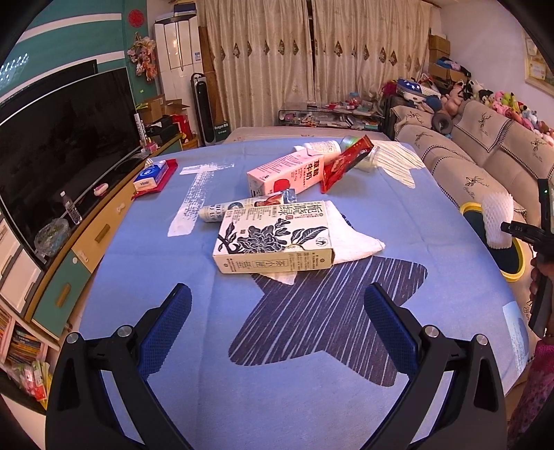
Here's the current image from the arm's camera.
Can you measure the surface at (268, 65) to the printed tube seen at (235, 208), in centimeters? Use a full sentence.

A straight line from the surface at (268, 65) to the printed tube seen at (235, 208) would be 270.6 cm long.

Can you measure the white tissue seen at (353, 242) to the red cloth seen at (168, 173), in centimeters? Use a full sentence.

A straight line from the white tissue seen at (353, 242) to the red cloth seen at (168, 173) would be 37.8 cm long.

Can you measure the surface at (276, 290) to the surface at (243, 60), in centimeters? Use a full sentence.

A straight line from the surface at (276, 290) to the surface at (243, 60) would be 285.1 cm long.

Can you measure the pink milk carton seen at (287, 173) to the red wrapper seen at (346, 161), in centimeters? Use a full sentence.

A straight line from the pink milk carton seen at (287, 173) to the red wrapper seen at (346, 161) would be 9.8 cm long.

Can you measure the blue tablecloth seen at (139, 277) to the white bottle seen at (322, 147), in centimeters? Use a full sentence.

A straight line from the blue tablecloth seen at (139, 277) to the white bottle seen at (322, 147) would be 35.0 cm long.

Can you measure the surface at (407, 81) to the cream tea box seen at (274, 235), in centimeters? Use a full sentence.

A straight line from the surface at (407, 81) to the cream tea box seen at (274, 235) would be 245.2 cm long.

